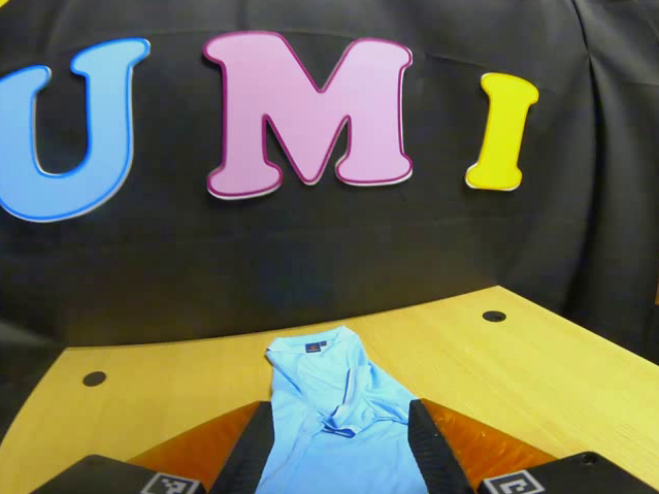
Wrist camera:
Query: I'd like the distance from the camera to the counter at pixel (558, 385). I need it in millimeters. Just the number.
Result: 405
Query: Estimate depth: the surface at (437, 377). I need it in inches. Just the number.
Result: 19
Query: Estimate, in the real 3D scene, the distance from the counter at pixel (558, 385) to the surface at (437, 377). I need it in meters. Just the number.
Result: 0.22
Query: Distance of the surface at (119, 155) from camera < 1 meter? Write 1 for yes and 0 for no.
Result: 1
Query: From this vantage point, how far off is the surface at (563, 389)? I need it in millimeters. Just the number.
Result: 393
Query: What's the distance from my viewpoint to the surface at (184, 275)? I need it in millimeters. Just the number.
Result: 534
